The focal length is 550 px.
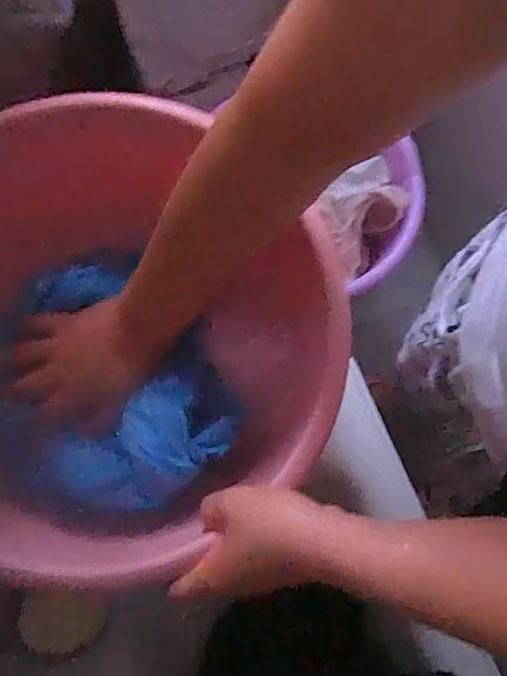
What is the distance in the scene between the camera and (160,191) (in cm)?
48.2

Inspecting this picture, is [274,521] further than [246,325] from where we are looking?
No

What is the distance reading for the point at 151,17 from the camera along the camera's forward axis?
90.0 cm

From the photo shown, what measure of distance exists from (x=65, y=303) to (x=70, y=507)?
171mm

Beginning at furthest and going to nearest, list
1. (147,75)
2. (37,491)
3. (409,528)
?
(147,75), (37,491), (409,528)

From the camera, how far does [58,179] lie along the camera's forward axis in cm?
46.0

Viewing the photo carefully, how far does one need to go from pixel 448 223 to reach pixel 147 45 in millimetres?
575

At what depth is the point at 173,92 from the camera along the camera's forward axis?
101.5cm

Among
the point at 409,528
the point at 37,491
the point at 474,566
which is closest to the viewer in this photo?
the point at 474,566

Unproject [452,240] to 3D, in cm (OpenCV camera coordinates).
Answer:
(28.7, -13.8, 78.9)

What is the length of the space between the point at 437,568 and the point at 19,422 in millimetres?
327

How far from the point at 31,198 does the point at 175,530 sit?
296mm

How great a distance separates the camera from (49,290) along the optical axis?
479 mm

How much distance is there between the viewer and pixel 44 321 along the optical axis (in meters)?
0.471

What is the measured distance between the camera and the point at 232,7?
943 millimetres

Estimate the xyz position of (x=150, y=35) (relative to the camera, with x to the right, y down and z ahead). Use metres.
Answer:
(-0.166, -0.491, 0.920)

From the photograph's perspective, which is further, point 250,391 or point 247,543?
point 250,391

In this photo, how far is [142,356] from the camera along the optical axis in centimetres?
46.7

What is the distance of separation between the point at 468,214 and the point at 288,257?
1.400ft

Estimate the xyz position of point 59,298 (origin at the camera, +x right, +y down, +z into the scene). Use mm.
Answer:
(-167, -33, 477)

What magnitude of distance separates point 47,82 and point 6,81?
6.4 cm

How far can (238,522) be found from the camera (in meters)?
0.337

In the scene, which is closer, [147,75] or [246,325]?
[246,325]
